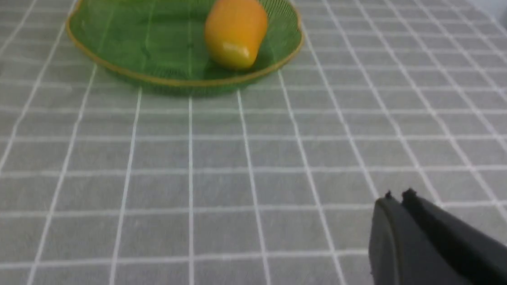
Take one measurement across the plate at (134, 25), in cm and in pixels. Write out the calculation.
Real size ~ 23.3 cm
Edge pixels: (65, 26), (302, 41)
Apparent size = sqrt((302 - 65)**2 + (41 - 26)**2) = 237 px
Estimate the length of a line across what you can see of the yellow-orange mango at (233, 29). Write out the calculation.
Real size ~ 6.1 cm
Edge pixels: (206, 19), (262, 40)
Apparent size = sqrt((262 - 206)**2 + (40 - 19)**2) = 60 px
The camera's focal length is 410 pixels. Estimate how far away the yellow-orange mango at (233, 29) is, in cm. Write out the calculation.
Distance from the camera = focal length * real size / apparent size = 410 * 6.1 / 60 = 41.7 cm
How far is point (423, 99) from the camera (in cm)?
42.0
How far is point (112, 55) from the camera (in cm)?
43.2
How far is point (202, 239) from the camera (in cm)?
27.6
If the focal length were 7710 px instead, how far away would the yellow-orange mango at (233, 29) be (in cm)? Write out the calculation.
Distance from the camera = focal length * real size / apparent size = 7710 * 6.1 / 60 = 783.9 cm
